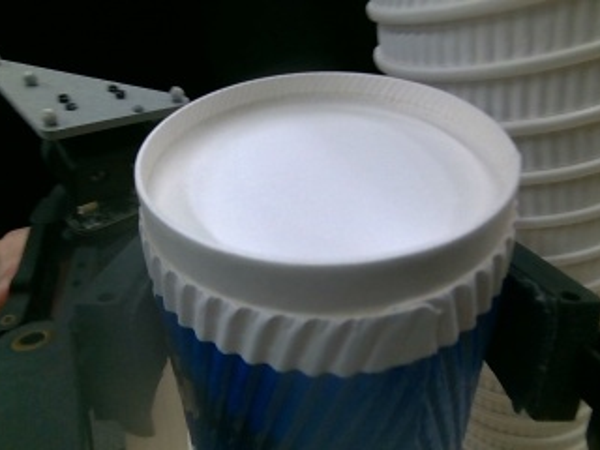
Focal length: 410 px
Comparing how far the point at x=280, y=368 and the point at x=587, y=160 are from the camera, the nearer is the point at x=280, y=368.
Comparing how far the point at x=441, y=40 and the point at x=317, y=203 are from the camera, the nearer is the point at x=317, y=203.
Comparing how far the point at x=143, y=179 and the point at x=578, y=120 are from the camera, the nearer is the point at x=143, y=179.
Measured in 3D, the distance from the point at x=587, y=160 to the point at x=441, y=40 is 5 centimetres.
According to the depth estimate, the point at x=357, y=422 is 6 centimetres from the camera.
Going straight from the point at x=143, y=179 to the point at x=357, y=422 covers 5 centimetres.
